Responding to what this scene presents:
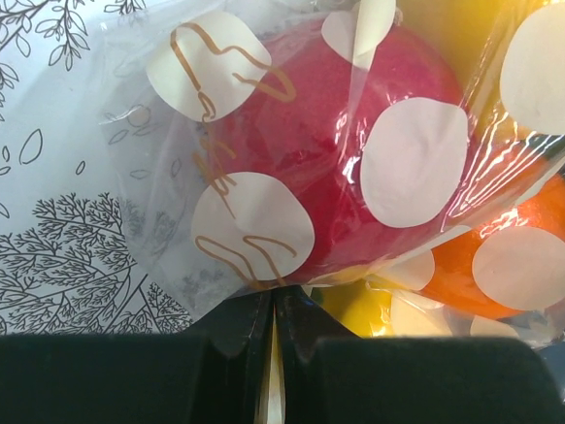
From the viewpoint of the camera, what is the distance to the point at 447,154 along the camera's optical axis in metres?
0.08

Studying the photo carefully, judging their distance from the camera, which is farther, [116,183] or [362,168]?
[116,183]

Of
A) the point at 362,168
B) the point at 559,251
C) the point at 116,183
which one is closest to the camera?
the point at 362,168

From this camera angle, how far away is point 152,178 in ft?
0.43

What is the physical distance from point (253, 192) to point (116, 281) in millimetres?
82

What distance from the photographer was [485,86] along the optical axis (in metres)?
0.09

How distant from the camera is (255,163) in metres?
0.09

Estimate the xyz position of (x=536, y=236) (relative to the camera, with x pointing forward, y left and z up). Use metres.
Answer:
(0.103, -0.069, -0.007)

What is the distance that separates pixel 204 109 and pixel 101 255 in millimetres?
73

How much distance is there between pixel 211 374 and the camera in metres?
0.04

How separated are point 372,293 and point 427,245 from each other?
0.03 meters

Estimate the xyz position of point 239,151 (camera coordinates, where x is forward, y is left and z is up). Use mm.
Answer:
(87, 10, 14)

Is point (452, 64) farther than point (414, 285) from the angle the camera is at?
No

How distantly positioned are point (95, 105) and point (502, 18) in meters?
0.11

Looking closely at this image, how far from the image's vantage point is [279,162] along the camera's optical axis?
0.08 m

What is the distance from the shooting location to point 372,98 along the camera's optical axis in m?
0.08

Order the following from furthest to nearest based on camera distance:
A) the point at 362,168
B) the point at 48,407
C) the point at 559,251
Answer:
the point at 559,251 → the point at 362,168 → the point at 48,407

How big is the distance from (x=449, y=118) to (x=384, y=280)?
5.3 cm

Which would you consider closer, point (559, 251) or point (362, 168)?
point (362, 168)

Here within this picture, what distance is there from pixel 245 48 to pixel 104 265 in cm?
9.2

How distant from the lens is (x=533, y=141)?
8.8 centimetres

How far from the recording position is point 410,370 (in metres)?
0.03

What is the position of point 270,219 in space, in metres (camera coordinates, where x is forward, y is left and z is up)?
(0.087, 0.003, -0.002)
